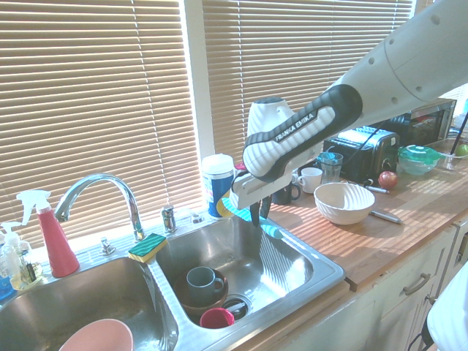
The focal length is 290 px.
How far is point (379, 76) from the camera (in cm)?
38.8
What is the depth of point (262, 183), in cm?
72.1
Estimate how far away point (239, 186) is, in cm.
67.0
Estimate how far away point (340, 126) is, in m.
0.422
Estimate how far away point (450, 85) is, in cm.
36.4
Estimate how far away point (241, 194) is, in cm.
67.8
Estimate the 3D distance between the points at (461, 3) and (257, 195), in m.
0.509
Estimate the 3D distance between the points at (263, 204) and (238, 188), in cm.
14.4
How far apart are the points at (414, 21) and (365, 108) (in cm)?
11.7
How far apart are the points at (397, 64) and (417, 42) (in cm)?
3.6
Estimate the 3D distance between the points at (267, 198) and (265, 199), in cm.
0.7
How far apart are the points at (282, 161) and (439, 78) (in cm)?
24.7
